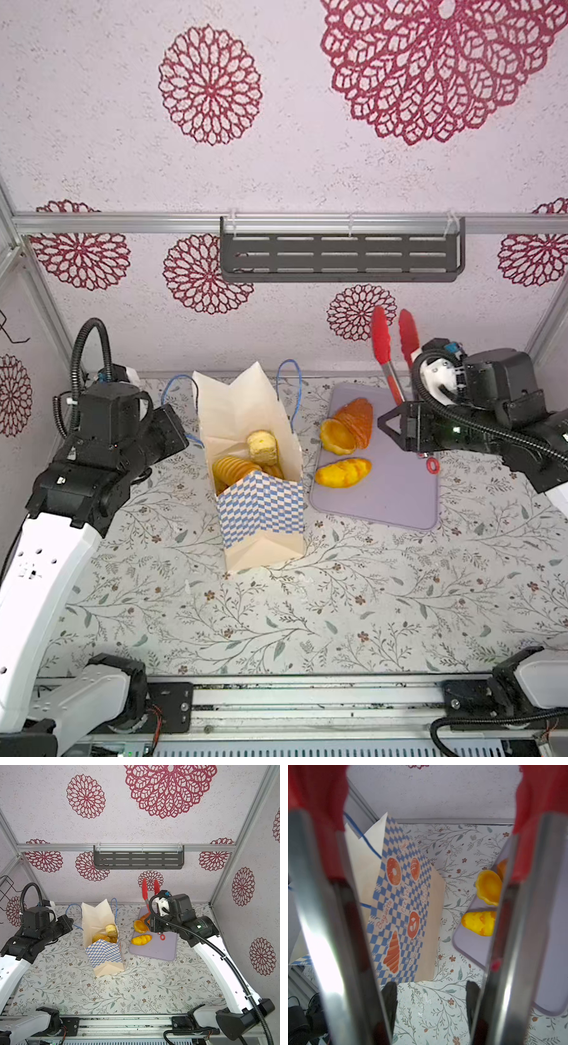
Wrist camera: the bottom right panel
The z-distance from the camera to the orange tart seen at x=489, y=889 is 40.0 centimeters.
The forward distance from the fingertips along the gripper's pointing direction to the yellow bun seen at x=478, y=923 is 26.4 centimeters.
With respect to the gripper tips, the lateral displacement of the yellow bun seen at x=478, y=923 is 12.0 centimeters to the right.
